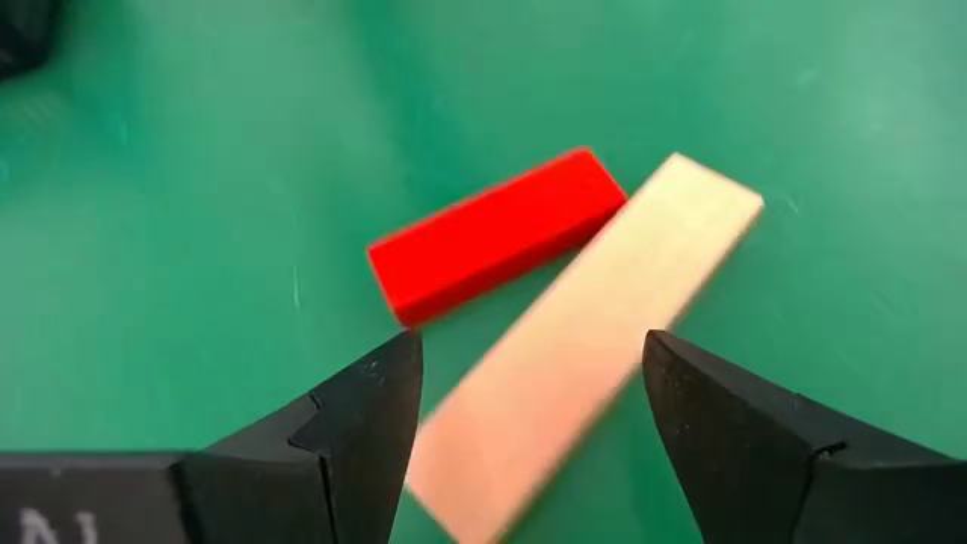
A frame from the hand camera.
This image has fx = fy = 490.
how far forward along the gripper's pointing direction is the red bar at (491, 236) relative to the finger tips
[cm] 4.1 cm
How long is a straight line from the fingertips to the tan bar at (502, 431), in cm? 1.9 cm
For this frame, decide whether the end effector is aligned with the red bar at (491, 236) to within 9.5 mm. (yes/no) no
